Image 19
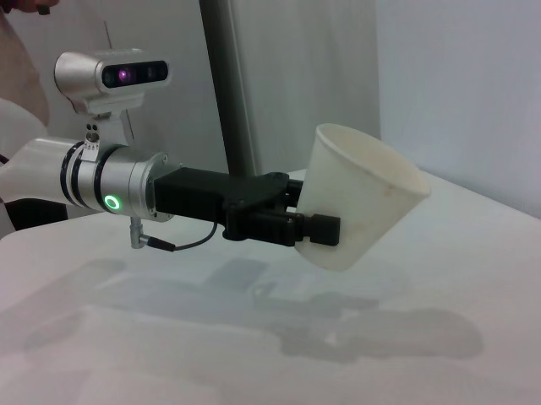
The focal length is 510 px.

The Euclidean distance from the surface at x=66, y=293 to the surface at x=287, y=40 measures 1109 mm.
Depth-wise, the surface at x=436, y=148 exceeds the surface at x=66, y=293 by 185 mm.
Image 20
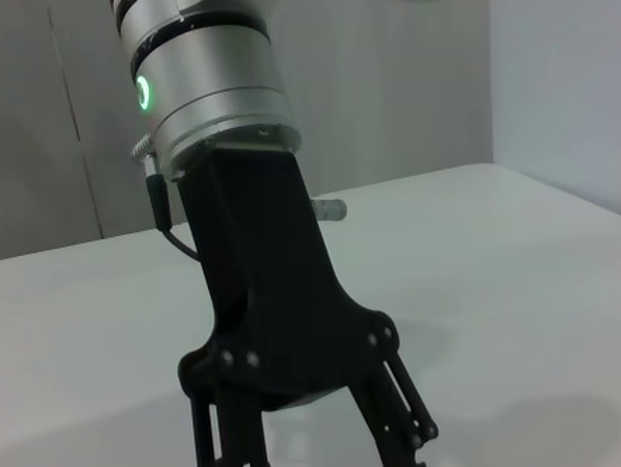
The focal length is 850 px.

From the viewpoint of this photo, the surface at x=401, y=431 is 308 mm away.
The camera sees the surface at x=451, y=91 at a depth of 1222 mm.
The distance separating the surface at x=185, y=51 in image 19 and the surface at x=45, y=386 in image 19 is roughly 1548 mm.
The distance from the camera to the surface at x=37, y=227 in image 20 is 1803 mm.
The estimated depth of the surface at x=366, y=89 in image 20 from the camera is 1457 mm.
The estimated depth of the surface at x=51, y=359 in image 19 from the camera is 424 mm.
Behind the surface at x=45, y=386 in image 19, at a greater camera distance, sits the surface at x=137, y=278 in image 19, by 147 mm.
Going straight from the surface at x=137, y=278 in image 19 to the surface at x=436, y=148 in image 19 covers 434 mm.
